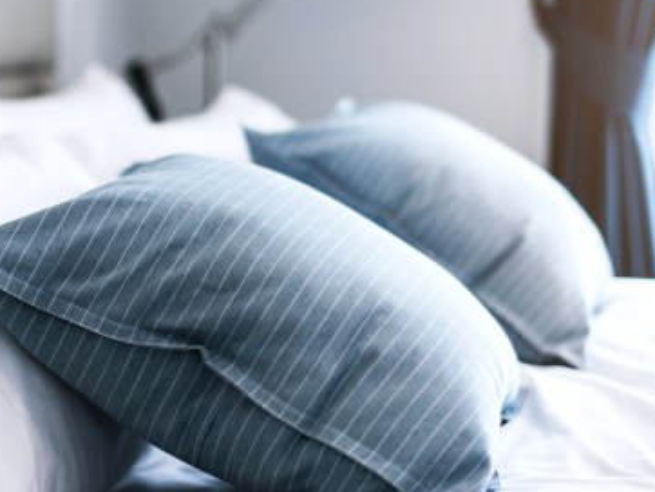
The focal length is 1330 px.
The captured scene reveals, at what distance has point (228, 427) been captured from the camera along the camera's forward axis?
1.16 meters

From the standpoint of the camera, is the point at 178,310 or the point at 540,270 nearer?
the point at 178,310

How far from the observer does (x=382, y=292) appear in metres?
1.18

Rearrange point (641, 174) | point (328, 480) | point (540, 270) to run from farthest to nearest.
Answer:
1. point (641, 174)
2. point (540, 270)
3. point (328, 480)

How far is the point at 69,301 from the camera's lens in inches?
45.5

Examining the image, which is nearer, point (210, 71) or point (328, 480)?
point (328, 480)

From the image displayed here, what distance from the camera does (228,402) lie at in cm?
115

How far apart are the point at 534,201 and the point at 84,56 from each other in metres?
1.47

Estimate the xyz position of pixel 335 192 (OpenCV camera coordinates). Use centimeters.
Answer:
(1, -7, 177)

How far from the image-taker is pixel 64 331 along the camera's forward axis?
3.84ft

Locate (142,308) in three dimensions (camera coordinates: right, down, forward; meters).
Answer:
(-0.16, 0.05, 1.15)

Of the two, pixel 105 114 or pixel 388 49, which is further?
pixel 388 49

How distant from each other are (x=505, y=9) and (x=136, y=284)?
2.11 metres

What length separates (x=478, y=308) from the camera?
4.38ft

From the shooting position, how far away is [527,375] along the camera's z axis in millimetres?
1588

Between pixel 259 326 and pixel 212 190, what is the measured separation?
0.51 feet

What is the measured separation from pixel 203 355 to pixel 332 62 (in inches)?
84.4

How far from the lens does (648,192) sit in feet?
9.18

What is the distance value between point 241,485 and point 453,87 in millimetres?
2099

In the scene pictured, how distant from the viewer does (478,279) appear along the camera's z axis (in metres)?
1.74

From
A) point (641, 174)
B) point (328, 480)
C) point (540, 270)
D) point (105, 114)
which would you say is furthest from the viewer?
point (641, 174)

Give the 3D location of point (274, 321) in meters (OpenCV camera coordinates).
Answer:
(-0.05, 0.06, 1.13)

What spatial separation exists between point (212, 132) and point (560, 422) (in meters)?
0.82
